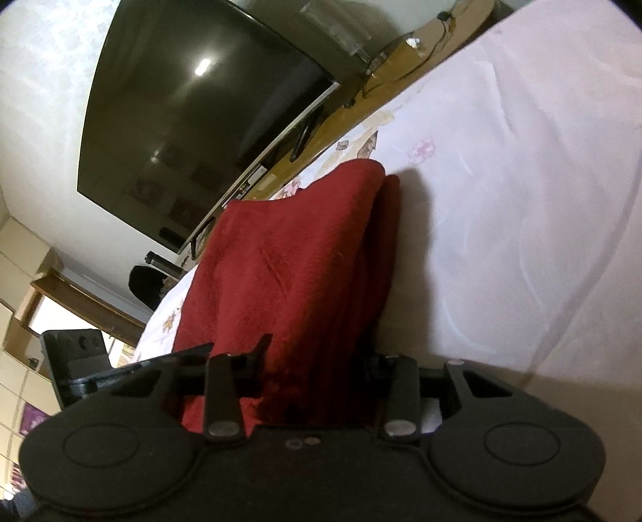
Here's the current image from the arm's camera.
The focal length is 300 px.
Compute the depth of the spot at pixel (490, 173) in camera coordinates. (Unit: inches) 6.0 inches
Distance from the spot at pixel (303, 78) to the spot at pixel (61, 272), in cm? 335.7 centimetres
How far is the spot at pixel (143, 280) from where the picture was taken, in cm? 220.0 centimetres
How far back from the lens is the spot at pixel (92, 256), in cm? 217.3 centimetres
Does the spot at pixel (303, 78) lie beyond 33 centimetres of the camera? Yes
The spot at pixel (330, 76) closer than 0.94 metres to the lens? Yes
